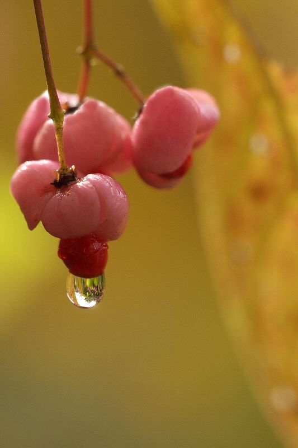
Depth estimate for pixel (x=45, y=139), please. Tell me briefly.
Roughly 10.7 centimetres.
Tell me how far into the scene the red berry near (x=84, y=255) sits, measured from the camera. Tell me briefly.
It's about 9.8 centimetres away.
the depth at the ripe pink fruit near (x=70, y=203)? Tell me briefly.
About 9.4 centimetres from the camera.
What depth would a depth sensor at the camera report for the water droplet near (x=85, y=290)? Tell me briefly.
It's about 10.1 centimetres away.
Quick one: depth of the fruit cluster? Tell me briefly.
Close to 11.0 centimetres.
Depth reading at pixel (x=44, y=172)? Tell me briefly.
10.0 centimetres or so.
